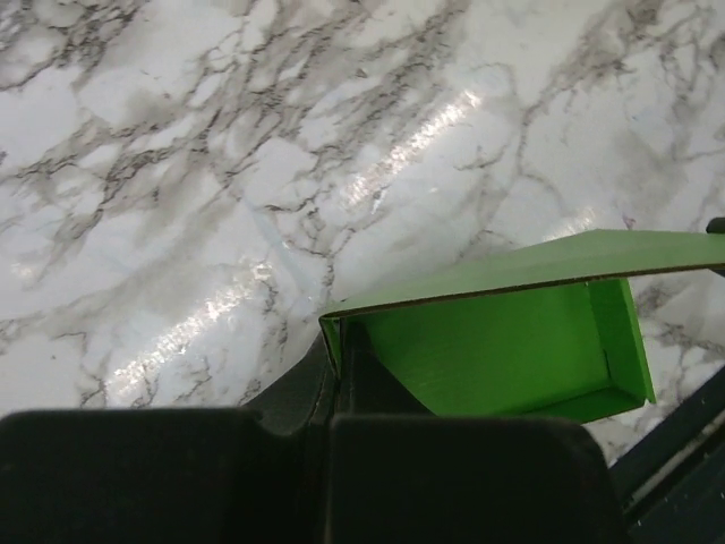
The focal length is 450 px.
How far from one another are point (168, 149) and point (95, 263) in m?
0.07

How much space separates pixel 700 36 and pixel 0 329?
44.0cm

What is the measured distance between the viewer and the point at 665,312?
270 mm

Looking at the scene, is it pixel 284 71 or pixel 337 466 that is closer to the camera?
pixel 337 466

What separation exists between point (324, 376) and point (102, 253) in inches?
7.71

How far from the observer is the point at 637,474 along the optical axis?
26.9 cm

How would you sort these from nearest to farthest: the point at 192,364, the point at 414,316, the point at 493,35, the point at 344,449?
the point at 344,449 → the point at 414,316 → the point at 192,364 → the point at 493,35

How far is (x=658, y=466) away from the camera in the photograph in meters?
0.27

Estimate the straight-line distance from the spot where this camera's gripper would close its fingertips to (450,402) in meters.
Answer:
0.07

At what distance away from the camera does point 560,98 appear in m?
0.26

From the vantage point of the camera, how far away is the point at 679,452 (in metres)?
0.27

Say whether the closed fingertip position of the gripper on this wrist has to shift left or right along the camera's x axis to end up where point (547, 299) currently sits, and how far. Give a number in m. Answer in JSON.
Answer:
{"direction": "right", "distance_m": 0.088}

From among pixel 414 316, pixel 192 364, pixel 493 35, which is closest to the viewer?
pixel 414 316

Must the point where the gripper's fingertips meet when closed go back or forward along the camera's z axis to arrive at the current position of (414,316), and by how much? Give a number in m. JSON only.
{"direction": "forward", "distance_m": 0.048}

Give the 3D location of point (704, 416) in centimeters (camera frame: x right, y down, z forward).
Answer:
(21.1, 8.7, 27.4)

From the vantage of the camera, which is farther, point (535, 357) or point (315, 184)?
point (315, 184)

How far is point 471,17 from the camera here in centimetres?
25.9

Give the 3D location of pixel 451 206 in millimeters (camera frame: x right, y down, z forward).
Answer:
(50, -41, 256)

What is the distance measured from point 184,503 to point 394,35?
0.899 feet

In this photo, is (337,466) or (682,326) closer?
(337,466)

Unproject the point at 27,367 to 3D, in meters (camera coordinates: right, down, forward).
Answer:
(-0.178, 0.048, 0.231)

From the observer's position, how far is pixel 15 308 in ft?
0.76

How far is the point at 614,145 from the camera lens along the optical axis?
0.27m

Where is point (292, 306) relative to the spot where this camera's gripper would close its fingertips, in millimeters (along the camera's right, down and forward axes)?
(-34, -3, 97)

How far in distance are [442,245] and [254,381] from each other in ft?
0.43

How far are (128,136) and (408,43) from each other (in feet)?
0.54

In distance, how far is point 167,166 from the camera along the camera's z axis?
24.0cm
